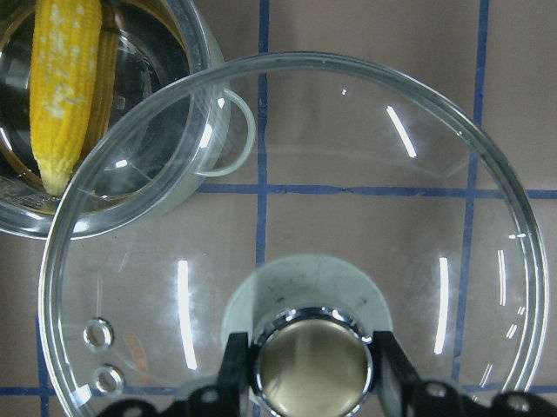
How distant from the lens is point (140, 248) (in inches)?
16.76

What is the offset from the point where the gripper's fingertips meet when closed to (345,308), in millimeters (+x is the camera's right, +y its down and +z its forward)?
(11, -23, -19)

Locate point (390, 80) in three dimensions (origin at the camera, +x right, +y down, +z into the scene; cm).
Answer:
(5.1, -6.0, 18.9)

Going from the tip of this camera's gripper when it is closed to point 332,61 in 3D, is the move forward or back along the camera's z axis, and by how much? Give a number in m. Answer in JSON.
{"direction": "forward", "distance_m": 0.023}

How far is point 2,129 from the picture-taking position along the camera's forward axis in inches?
14.96

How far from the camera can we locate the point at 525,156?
456 mm

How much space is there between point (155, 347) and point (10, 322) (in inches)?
7.40

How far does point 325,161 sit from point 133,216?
21.6cm

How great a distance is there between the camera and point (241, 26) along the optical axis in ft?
1.399

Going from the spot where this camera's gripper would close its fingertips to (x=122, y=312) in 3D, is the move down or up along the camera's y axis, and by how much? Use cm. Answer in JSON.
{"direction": "down", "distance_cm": 4.5}

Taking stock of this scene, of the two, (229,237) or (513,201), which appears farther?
(229,237)

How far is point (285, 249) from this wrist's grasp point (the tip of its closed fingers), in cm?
29.7

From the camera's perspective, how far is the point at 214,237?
1.467 ft

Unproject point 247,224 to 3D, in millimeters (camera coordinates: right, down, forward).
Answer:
(-37, 18, 452)

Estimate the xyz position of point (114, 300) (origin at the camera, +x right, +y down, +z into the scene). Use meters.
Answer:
(-0.164, 0.091, 0.401)

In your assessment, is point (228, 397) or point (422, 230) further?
point (422, 230)

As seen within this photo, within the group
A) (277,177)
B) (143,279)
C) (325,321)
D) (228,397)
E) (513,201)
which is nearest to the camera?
(228,397)

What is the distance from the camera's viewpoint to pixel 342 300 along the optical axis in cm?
15.5

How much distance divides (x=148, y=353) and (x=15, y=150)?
9.22 inches

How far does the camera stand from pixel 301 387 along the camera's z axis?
0.134m

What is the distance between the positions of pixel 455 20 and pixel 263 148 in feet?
0.815

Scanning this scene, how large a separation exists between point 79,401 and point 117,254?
9.55 inches

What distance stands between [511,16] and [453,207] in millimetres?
215

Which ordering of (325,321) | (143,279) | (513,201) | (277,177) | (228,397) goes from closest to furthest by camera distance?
(228,397)
(325,321)
(513,201)
(143,279)
(277,177)

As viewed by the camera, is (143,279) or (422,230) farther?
(422,230)

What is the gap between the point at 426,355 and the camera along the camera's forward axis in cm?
46.1

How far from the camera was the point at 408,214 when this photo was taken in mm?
451
